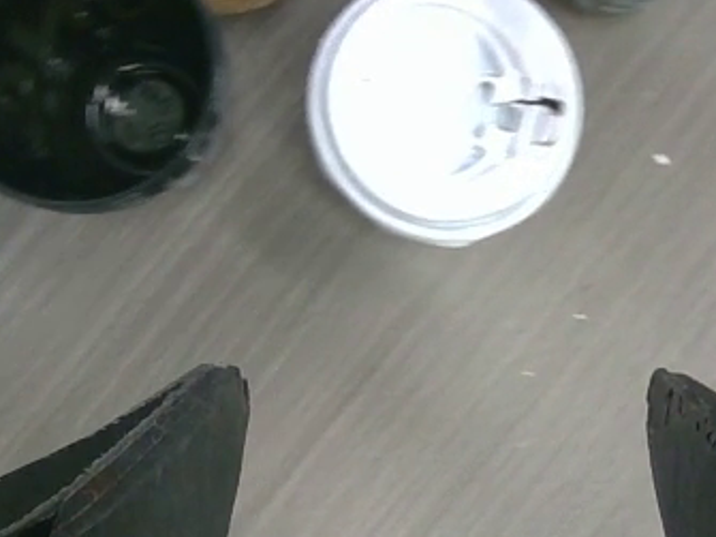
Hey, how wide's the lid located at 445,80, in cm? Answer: approx. 8.9 centimetres
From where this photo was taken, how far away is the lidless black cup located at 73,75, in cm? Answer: approx. 32.3 centimetres
